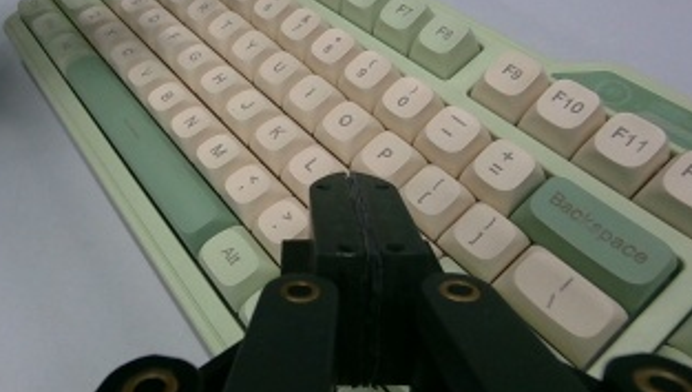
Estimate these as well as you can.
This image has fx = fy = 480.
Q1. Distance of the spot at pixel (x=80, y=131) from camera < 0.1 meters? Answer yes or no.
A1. No.

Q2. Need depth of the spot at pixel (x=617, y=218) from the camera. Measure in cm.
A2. ~12.7 centimeters.

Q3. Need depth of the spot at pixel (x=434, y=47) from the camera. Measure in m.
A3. ~0.162 meters.

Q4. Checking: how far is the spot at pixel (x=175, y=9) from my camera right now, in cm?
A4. ~20.7 centimeters.

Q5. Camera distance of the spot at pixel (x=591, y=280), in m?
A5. ~0.123 meters.

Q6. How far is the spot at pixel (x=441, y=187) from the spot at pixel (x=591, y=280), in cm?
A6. ~4.3 centimeters.

